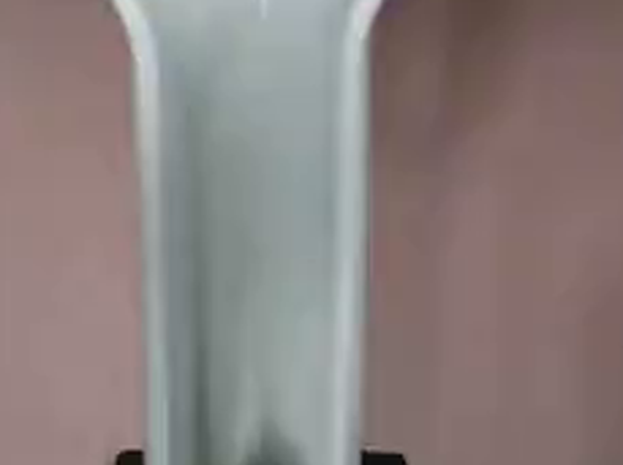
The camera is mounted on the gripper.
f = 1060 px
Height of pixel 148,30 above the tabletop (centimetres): 11.1
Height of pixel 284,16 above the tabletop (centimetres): 10.2
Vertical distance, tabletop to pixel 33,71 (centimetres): 0.0
